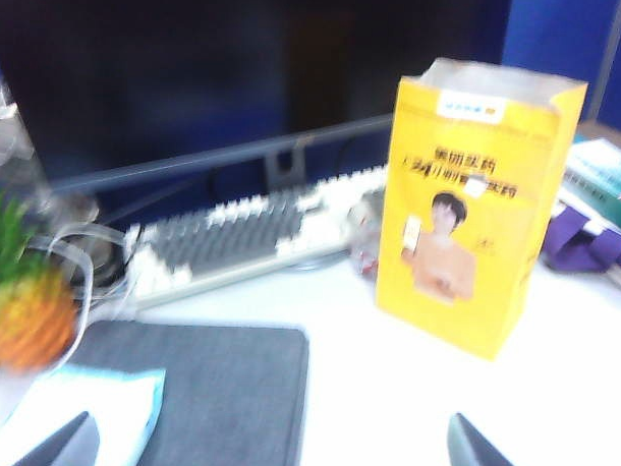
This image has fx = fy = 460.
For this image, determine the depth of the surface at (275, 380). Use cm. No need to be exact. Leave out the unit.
48

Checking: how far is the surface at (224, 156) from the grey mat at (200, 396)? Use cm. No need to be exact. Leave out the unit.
29

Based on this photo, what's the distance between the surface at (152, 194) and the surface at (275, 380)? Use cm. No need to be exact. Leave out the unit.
35

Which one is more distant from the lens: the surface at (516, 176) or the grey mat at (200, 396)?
grey mat at (200, 396)

